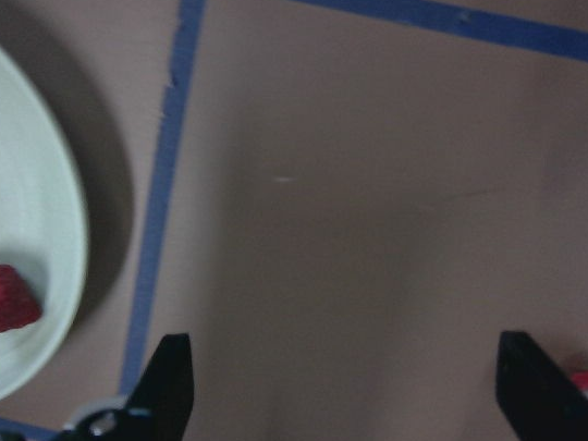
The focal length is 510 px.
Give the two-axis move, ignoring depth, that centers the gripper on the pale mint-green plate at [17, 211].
13.7 cm to the left; 3.1 cm up

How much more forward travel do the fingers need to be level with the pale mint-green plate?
6.5 cm

